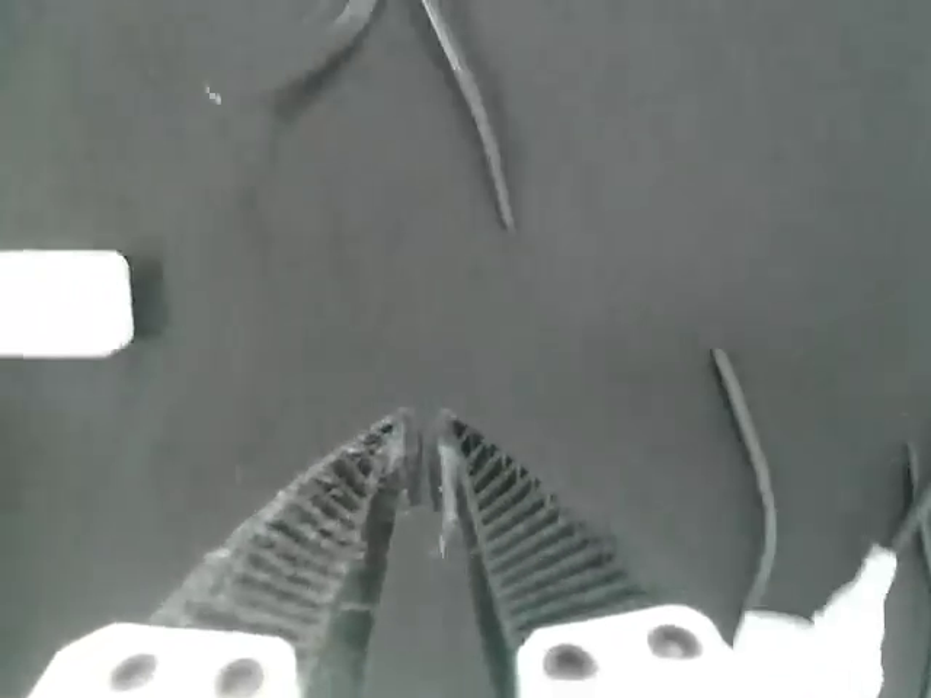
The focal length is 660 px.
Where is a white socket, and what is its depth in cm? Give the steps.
Position in the image: (61, 303)
Endpoints: (66, 250), (66, 356)
Span in the image = 356 - 250 = 106 px
True span ≈ 3.8 cm
Depth = focal length × true span / span in the image = 660 × 3.8 / 106 = 23.7 cm
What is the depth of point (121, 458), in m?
0.254
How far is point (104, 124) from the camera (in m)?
0.230
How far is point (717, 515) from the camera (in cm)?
28.6
